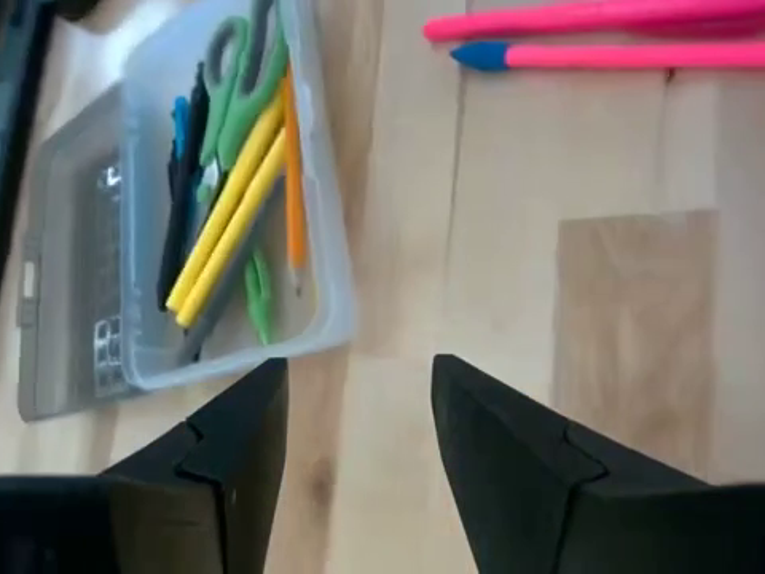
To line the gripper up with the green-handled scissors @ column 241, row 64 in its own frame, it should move 5.1 centimeters to the left and 7.6 centimeters up.
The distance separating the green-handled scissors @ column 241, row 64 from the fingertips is 22.2 centimeters.
